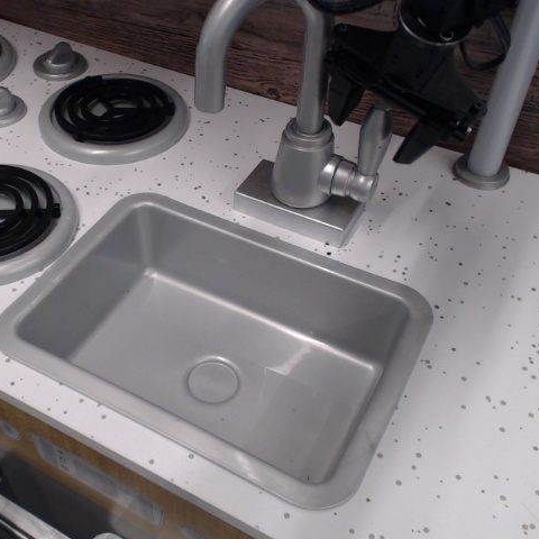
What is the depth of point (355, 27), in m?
0.42
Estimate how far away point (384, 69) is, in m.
0.40
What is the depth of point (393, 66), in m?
0.40
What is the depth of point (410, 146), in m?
0.44
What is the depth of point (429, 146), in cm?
42.7
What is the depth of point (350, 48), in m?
0.41
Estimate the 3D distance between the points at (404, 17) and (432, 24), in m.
0.02
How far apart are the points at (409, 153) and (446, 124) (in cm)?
3.7
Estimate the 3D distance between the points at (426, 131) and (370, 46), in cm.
6.2
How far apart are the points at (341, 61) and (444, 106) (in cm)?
6.9
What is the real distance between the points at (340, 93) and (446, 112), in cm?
6.7
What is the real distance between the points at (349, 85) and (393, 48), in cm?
4.4
